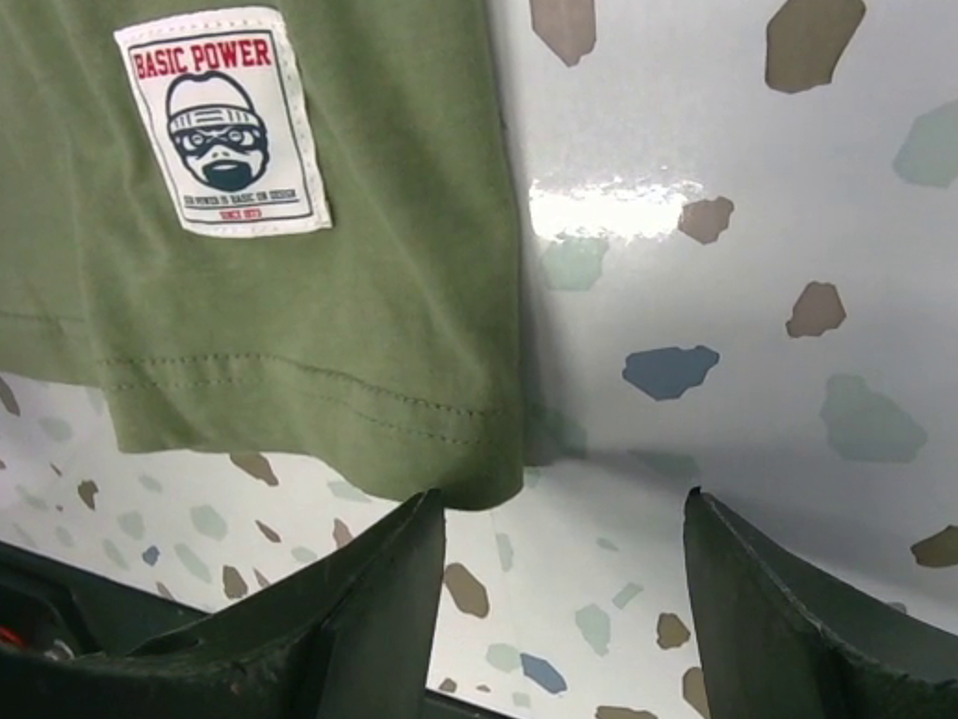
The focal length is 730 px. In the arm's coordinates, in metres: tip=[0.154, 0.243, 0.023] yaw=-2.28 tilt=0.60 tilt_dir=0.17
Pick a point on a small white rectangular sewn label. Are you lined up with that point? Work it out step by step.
Small white rectangular sewn label: pixel (214, 77)
Spot straight below the gripper: (597, 474)
Gap right in the image ~ -0.075 m
Gap up in the image ~ 0.079 m
Image right, in the arm's axes = (cos(yaw), sin(yaw)) = (cos(-2.28), sin(-2.28)) = (-0.651, -0.759)
Image up, in the arm's axes = (-sin(yaw), cos(yaw)) = (0.759, -0.651)
Move = gap right * image right + gap up * image up = -0.075 * (-0.651, -0.759) + 0.079 * (0.759, -0.651) = (0.109, 0.005) m
New position = tip + move = (0.154, 0.243) + (0.109, 0.005) = (0.263, 0.248) m
Distance to move = sqrt(0.109**2 + 0.005**2) = 0.109 m
Lined up (within 0.02 m)? 0.109 >= 0.02, so no
